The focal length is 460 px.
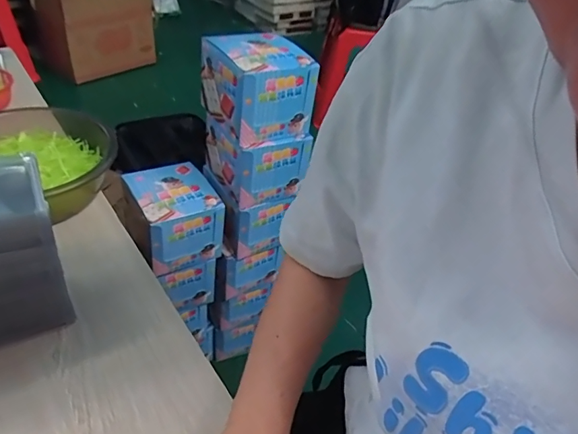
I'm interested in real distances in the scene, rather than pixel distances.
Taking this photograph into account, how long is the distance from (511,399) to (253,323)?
38.06 inches

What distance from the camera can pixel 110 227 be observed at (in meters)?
0.605

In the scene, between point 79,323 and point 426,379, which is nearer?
point 426,379

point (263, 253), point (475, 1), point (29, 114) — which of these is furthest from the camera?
point (263, 253)

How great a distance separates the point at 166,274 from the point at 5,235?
20.55 inches

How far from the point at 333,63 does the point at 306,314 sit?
7.379ft

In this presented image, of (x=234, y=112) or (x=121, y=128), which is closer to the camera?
(x=234, y=112)

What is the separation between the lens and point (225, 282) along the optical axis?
1039 mm

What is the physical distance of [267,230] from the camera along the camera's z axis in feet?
3.137

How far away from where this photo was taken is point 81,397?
43.6 cm

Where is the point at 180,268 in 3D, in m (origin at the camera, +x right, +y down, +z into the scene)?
(-0.214, 0.102, 0.911)

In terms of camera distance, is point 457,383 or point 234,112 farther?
point 234,112

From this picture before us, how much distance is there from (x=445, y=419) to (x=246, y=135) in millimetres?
632

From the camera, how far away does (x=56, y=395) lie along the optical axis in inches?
17.15

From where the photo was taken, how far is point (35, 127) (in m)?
0.691

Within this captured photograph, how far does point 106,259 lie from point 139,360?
0.507 feet

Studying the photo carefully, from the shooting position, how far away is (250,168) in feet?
2.726

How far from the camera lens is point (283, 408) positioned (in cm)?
38.6

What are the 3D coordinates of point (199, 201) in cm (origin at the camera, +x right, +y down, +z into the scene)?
(-17.0, -3.0, 87.2)

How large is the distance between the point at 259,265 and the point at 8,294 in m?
0.637

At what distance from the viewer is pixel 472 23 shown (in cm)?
23.4

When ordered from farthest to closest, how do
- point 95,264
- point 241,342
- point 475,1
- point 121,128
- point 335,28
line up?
1. point 335,28
2. point 121,128
3. point 241,342
4. point 95,264
5. point 475,1

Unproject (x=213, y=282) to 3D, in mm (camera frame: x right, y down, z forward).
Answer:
(-164, 142, 992)
